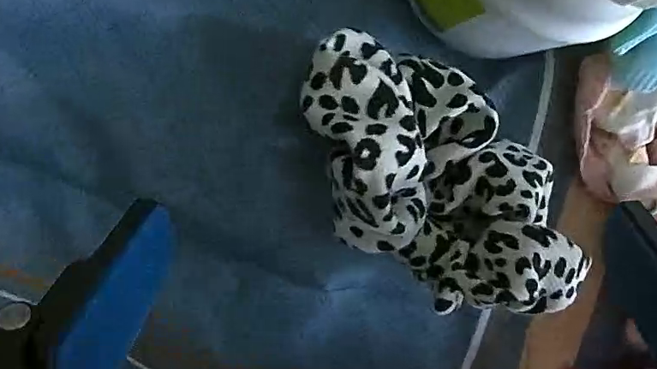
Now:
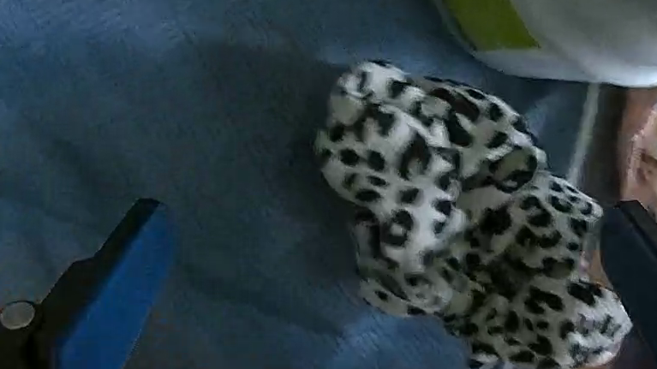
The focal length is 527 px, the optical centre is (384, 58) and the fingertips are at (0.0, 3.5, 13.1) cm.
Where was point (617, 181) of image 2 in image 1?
[575, 155]
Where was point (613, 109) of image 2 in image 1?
[568, 89]
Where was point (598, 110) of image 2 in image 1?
[554, 90]
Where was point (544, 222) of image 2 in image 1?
[499, 173]
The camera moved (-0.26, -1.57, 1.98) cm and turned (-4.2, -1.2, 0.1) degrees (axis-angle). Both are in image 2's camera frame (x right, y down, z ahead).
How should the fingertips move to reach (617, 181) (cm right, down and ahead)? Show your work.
Same point in image 1: (575, 155)
Lens distortion: too large to triangulate
Depth by eye ≈ 13.8 cm
Right of the camera ≈ 6.7 cm
Down from the camera ≈ 3.5 cm
From the fingertips = (right, down, depth) − fingertips = (6.7, 3.5, 13.8) − (0.0, 3.5, 13.1) = (6.7, 0.0, 0.7) cm
Between the fingers? no
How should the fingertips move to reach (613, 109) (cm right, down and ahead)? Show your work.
Same point in image 1: (568, 89)
Lens distortion: significant, but it mostly cancels in the depth
With the camera's turn undone = (568, 89) rotated by (4.2, 1.2, -0.1) degrees = (580, 50)
Shift in y = 50 − 109 = -59 px
Pixels from centre = 50 − 58 = -8 px
Depth = (focal length × move down − pixels from centre × move ahead) / shift = (527 × (-1.57) − (-8) × 1.98) / (-59) = (-827.39 − (-15.84)) / (-59) = -811.55 / (-59) = 13.8 cm
Right of the camera ≈ 6.4 cm
Down from the camera ≈ 1.4 cm
From the fingertips = (right, down, depth) − fingertips = (6.4, 1.4, 13.8) − (0.0, 3.5, 13.1) = (6.4, -2.1, 0.7) cm
Between the fingers? no
